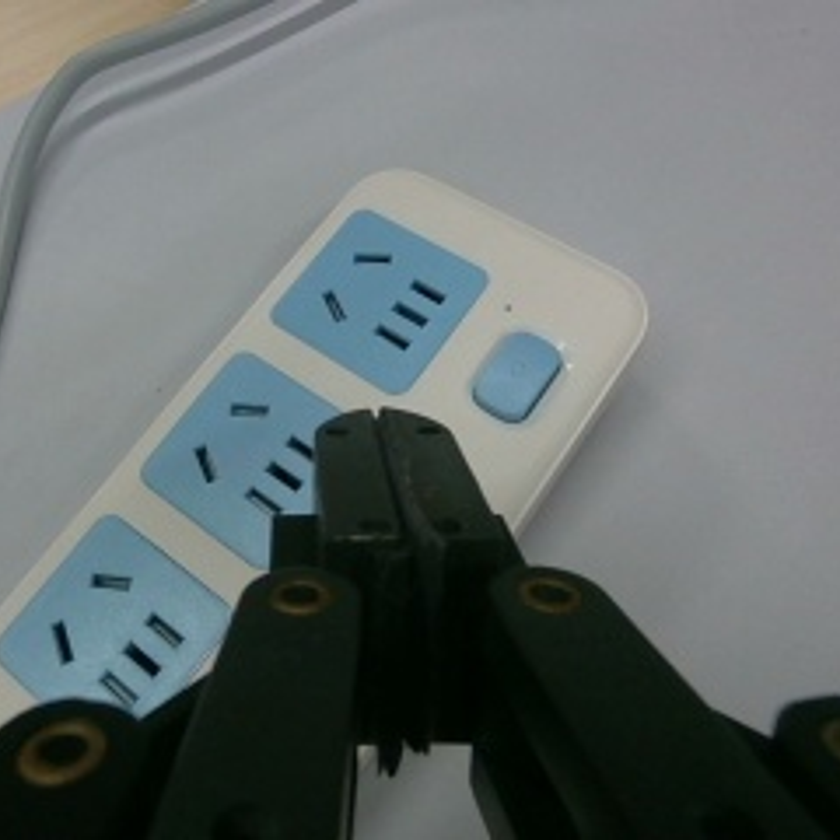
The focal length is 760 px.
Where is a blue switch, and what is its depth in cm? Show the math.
Location: (523, 365)
Opposite edges: (492, 358), (543, 395)
Apparent size = √((543 − 492)² + (395 − 358)²) = 63 px
Physical size ≈ 1.2 cm
Distance = focal length × physical size ÷ apparent size = 760 × 1.2 ÷ 63 = 14.5 cm
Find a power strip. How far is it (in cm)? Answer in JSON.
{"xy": [432, 313], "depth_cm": 15.5}
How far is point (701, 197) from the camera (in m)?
0.19
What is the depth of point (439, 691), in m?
0.08
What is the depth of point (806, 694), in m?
0.15
